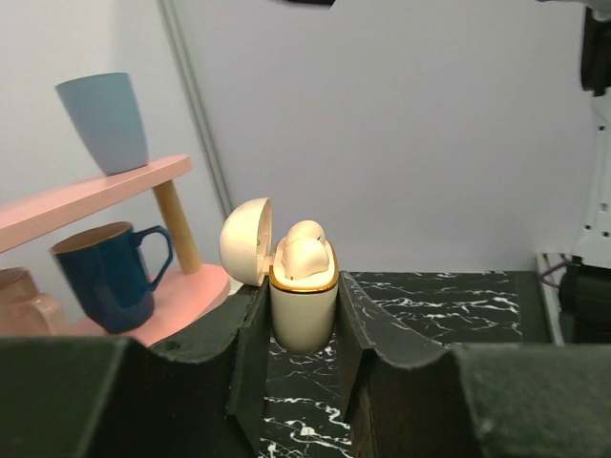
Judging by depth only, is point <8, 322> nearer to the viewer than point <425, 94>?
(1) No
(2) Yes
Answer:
(2)
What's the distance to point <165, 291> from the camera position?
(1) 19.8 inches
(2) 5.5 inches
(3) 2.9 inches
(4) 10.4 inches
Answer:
(1)
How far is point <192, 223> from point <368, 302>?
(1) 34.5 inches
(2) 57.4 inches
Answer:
(1)
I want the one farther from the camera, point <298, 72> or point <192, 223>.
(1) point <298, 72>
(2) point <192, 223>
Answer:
(2)
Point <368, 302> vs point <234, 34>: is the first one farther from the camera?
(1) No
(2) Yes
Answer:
(1)
